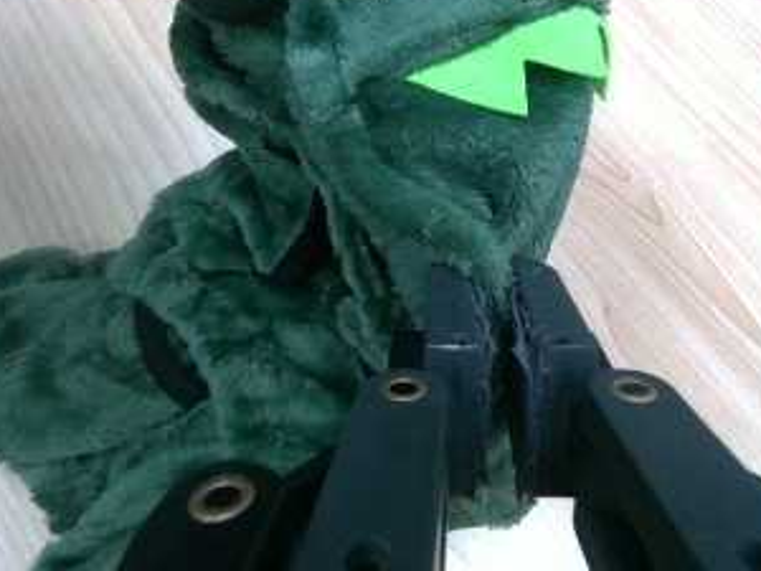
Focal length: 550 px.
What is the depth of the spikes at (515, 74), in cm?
9.3
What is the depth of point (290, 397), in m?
0.162
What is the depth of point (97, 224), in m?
0.210
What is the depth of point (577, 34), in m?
0.092
